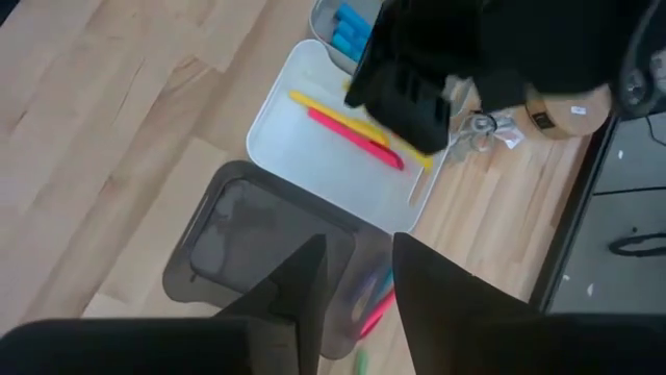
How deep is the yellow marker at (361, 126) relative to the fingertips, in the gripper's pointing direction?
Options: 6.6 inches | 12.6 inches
12.6 inches

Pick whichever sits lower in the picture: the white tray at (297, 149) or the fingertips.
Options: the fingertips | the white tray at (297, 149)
the fingertips

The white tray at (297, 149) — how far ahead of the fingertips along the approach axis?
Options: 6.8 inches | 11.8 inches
11.8 inches

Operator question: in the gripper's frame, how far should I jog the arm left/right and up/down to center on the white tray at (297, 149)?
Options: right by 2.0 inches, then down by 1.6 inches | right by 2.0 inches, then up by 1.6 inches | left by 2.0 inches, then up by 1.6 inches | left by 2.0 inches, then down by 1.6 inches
left by 2.0 inches, then down by 1.6 inches

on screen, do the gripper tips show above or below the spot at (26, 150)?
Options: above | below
below

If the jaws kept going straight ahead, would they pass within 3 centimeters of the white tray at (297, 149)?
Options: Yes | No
No

